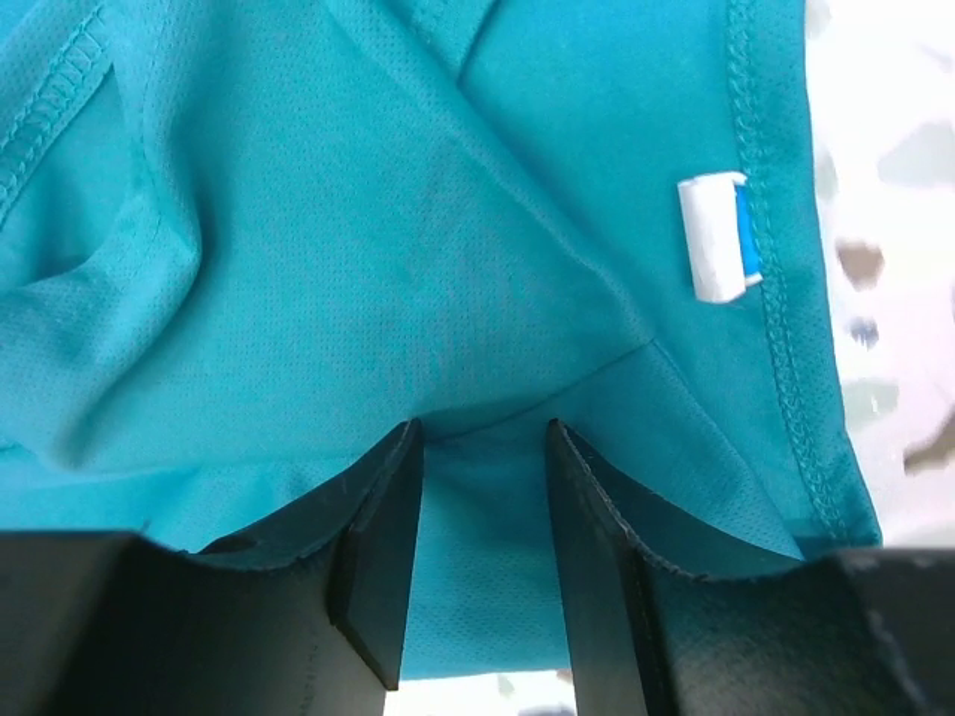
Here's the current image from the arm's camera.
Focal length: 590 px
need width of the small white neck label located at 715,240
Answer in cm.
About 1.4 cm across.
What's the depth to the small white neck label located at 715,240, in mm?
Roughly 126 mm.
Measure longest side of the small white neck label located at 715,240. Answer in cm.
Around 2.8 cm long.
